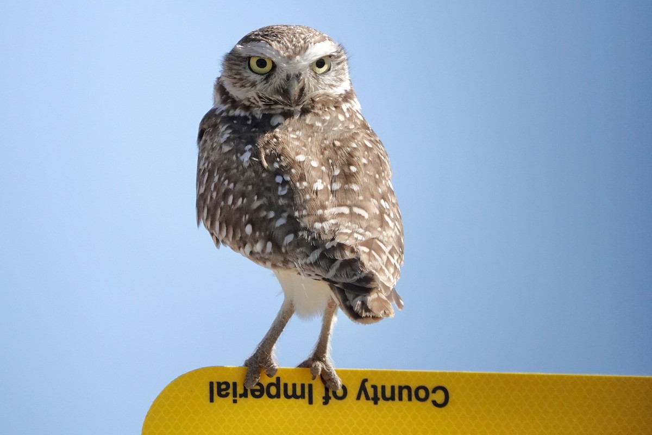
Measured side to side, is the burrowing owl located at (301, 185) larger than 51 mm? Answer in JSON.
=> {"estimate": true}
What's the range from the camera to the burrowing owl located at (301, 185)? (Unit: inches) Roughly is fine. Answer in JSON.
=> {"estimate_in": 26}
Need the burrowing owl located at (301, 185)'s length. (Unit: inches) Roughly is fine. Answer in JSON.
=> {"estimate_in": 9}
